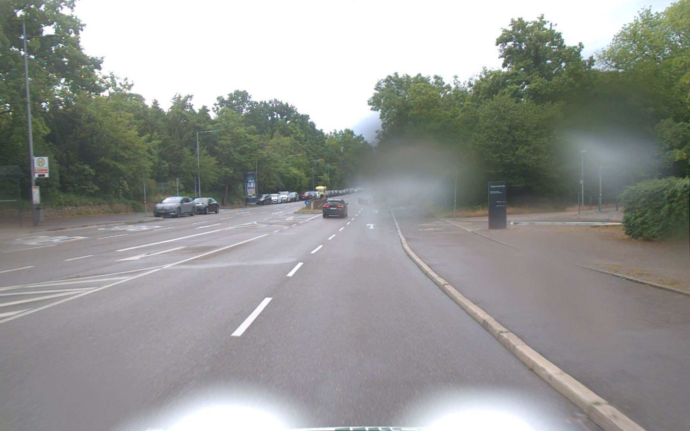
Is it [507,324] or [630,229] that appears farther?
[630,229]

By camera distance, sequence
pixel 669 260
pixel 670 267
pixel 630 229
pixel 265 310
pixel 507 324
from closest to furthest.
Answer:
1. pixel 507 324
2. pixel 265 310
3. pixel 670 267
4. pixel 669 260
5. pixel 630 229

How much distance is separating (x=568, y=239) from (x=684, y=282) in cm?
1060

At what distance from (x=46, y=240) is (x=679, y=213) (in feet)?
72.4

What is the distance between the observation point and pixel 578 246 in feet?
56.3

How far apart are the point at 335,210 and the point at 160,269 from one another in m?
31.3

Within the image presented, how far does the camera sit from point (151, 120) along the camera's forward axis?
6377 centimetres

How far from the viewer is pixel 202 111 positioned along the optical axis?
7266 cm

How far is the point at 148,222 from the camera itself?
37.2 meters

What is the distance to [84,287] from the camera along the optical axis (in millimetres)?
10787

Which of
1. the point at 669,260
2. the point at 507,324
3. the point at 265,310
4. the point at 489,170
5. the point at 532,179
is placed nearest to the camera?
the point at 507,324

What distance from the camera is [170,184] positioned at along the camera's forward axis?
2446 inches

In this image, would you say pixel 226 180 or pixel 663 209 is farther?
pixel 226 180

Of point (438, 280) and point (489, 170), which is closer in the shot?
point (438, 280)

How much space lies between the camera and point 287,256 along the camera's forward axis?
1763 centimetres

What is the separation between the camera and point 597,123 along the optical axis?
41.1 meters

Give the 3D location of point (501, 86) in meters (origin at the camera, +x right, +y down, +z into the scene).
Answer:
(12.63, -10.05, 48.48)

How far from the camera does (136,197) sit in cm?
5258

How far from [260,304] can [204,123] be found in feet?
217

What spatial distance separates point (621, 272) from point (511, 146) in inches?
1265

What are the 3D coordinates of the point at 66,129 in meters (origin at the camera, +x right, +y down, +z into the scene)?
(-22.47, -6.23, 45.94)

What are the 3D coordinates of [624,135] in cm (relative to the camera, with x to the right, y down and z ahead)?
(977, -262, 2074)

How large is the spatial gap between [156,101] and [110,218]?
36.7m
